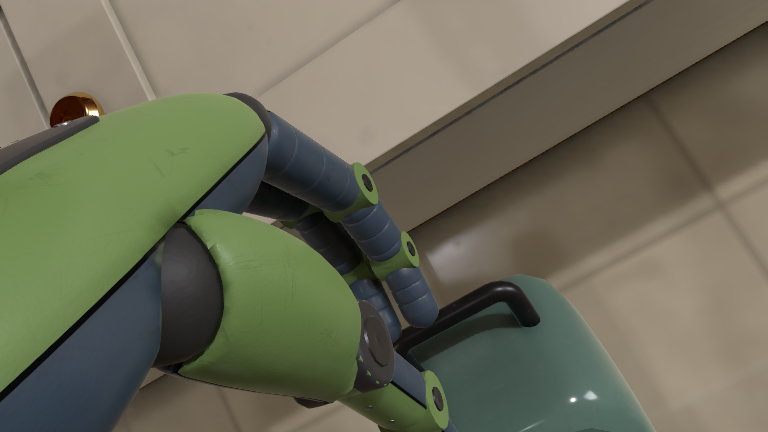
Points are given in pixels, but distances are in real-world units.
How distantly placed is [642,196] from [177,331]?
574 millimetres

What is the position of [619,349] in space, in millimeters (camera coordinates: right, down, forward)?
(246, 140, 560)

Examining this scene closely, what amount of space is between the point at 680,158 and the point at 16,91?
1.932 feet

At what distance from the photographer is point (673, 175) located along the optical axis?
558 mm

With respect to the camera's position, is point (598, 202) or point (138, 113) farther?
point (598, 202)

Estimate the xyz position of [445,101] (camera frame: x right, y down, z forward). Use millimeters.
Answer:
(33, -61, 286)

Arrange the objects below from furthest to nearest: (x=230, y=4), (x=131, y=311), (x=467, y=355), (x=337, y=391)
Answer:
(x=230, y=4) > (x=467, y=355) > (x=337, y=391) > (x=131, y=311)

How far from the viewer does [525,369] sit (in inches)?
10.28

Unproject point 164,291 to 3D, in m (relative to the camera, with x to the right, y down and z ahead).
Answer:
(-0.031, 0.011, 0.075)

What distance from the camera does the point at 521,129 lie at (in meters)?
0.41

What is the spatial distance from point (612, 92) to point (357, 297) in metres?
0.36

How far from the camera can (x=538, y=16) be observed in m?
0.28

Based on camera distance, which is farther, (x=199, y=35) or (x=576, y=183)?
(x=576, y=183)

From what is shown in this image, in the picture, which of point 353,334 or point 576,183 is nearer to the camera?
point 353,334

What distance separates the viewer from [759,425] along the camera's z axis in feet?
1.72

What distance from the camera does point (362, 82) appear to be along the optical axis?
0.979 feet

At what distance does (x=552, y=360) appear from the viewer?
0.26 metres

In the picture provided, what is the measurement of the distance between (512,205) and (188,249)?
54.5 cm

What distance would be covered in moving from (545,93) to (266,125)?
262 millimetres

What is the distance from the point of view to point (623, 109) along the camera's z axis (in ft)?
1.88

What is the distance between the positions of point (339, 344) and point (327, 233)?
0.09 metres

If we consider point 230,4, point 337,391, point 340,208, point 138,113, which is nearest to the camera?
point 138,113

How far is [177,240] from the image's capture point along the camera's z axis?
7.9 cm
